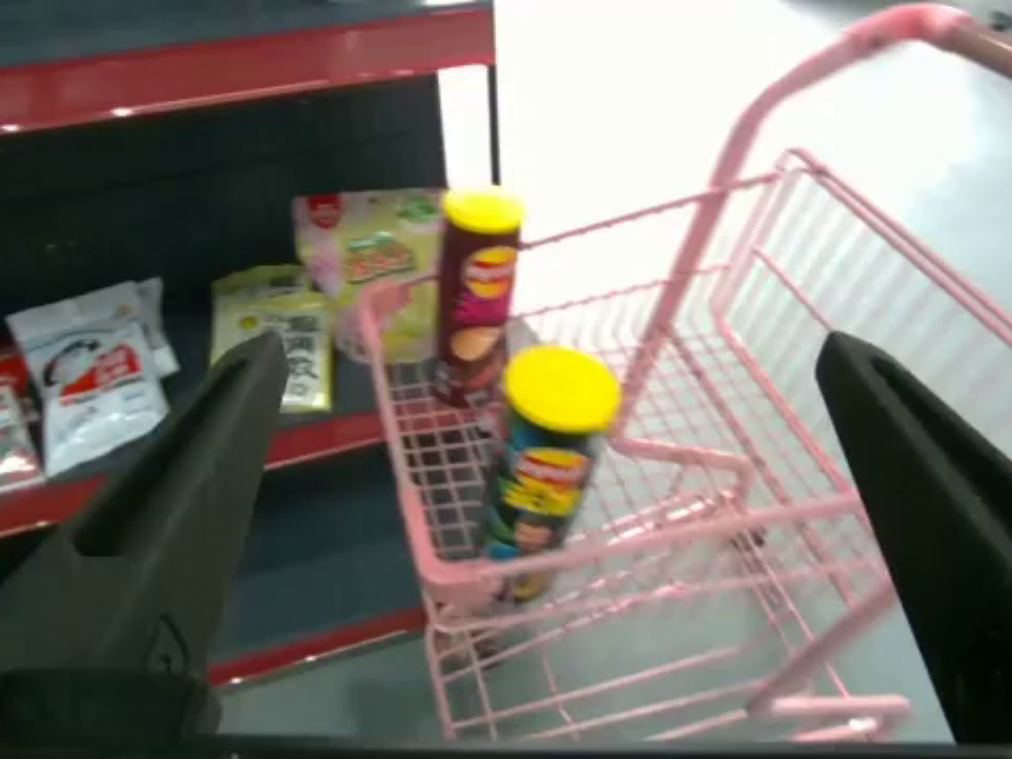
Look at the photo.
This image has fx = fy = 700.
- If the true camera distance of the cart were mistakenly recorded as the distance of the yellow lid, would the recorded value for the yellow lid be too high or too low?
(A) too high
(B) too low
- A
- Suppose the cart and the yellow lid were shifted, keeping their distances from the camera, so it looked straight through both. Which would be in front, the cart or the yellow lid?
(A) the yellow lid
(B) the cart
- A
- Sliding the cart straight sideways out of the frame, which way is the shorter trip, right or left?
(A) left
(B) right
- B
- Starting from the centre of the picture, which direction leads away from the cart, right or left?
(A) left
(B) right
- A
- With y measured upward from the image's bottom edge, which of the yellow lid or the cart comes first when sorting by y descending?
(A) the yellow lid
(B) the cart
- A
